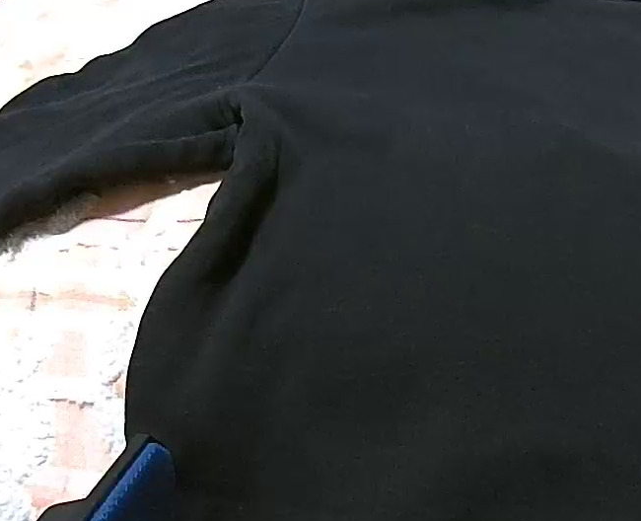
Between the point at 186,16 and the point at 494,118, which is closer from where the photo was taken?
the point at 494,118

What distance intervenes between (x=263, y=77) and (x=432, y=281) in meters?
0.139

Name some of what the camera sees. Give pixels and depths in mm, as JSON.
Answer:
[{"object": "black long-sleeved sweatshirt", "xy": [516, 262], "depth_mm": 202}]

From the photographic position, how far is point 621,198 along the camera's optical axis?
0.218 metres

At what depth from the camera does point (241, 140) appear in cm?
23.5

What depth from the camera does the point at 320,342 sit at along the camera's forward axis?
18.6 cm

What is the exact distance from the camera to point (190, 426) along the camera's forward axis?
0.555 feet

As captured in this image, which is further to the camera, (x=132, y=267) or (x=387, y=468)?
(x=132, y=267)

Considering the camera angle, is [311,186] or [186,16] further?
[186,16]

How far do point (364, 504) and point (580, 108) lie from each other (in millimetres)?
204

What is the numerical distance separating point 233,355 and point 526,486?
0.310 ft

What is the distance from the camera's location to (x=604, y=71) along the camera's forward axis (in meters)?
0.281

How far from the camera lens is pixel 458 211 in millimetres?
219

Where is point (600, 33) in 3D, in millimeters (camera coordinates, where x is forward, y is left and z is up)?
(308, -158, 135)

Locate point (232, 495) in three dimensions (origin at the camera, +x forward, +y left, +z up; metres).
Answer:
(0.160, 0.026, -0.065)

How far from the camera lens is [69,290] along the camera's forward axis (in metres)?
0.220

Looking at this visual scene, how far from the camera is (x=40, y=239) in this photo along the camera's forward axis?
235 mm

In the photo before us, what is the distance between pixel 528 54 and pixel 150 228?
0.205 m
